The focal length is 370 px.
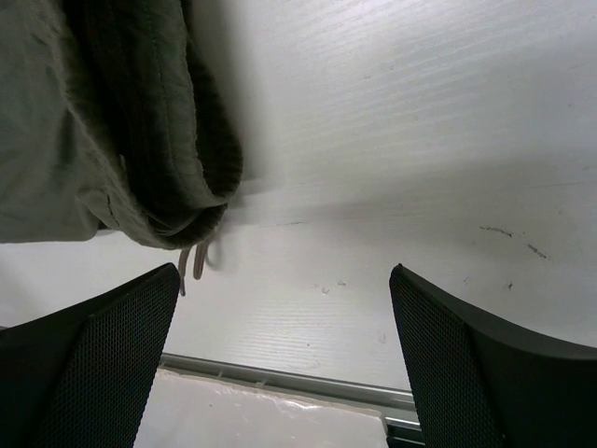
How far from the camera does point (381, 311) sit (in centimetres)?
24.6

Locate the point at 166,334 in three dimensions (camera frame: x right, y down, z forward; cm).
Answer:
(-4.9, 3.8, 13.3)

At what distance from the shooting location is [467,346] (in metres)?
0.08

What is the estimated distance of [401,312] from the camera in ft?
0.44

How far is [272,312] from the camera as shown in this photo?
0.29 m

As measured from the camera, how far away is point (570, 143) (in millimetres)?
151

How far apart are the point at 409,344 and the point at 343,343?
0.541 ft

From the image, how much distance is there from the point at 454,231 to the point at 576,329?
86mm

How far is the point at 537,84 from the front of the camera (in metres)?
0.14

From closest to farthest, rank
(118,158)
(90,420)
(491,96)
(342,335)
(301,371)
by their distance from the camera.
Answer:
(90,420), (491,96), (118,158), (342,335), (301,371)

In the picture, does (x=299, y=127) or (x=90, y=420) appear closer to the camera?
(x=90, y=420)

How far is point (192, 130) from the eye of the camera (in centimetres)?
18.0

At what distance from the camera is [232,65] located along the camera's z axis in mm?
192

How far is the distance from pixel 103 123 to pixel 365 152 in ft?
0.43

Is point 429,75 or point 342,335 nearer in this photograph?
point 429,75

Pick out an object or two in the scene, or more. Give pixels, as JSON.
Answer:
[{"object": "waistband", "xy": [201, 140]}]

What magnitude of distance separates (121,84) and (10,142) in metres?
0.18

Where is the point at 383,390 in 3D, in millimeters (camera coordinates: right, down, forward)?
(69, 131, 295)
